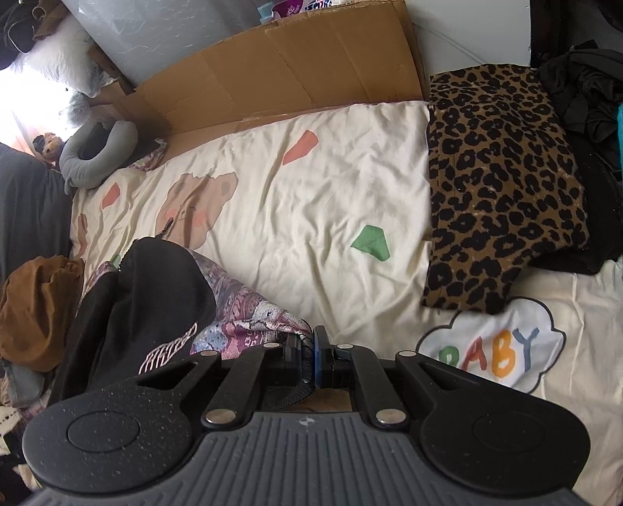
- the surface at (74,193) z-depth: 692 millimetres
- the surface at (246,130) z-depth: 596 millimetres
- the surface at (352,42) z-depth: 361 millimetres
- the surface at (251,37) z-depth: 420 millimetres
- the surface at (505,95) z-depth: 284 millimetres
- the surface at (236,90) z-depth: 567 millimetres
